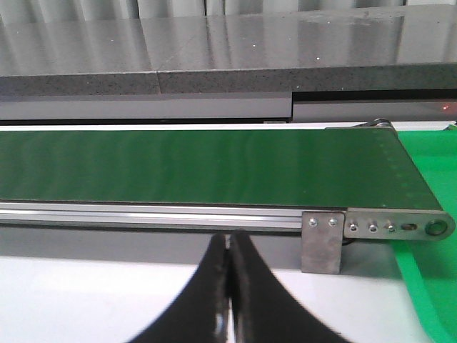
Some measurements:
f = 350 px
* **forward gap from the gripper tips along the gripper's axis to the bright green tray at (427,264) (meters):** 0.16
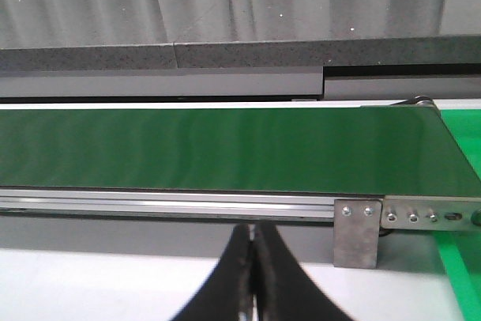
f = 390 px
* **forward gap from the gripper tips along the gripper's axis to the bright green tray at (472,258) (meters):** 0.16
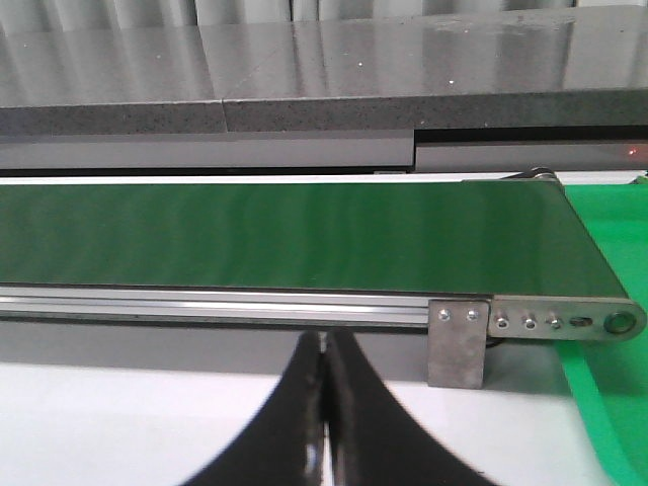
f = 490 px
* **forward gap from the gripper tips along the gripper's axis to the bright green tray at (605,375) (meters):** 0.16
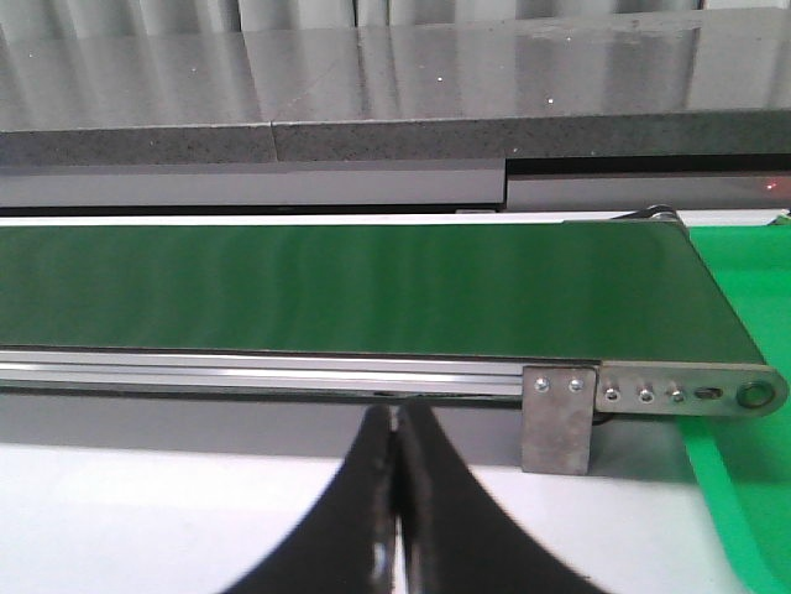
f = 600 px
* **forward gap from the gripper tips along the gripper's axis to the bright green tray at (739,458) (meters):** 0.16
